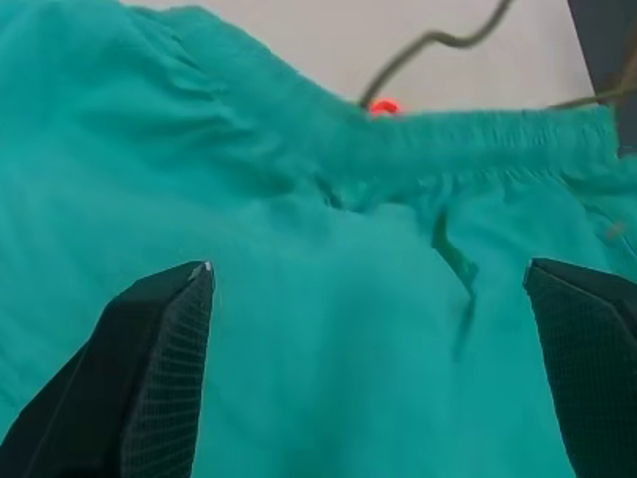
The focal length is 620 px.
Give an estimate of the distance between the spot at pixel (445, 261) and the spot at pixel (323, 456). [cm] Digits only.
8.2
How long would a straight line from the spot at pixel (489, 118) to the spot at pixel (629, 261) be? [cm] Digits only.
7.3
What is the direct line distance between the spot at pixel (3, 351) and the spot at pixel (101, 150)? [cm] Digits only.
7.9
is the spot at pixel (3, 351) closer than 20 centimeters to the camera
(Y/N)
Y.
Tell me which of the spot at pixel (489, 118) and the spot at pixel (445, 261) sits nearer to the lens.
spot at pixel (445, 261)
What's the extra depth of the spot at pixel (101, 150) beyond the spot at pixel (323, 456)? [cm] Digits only.
6.2
What distance is the spot at pixel (629, 261) from the camera at? [cm] Digits only.
22.2
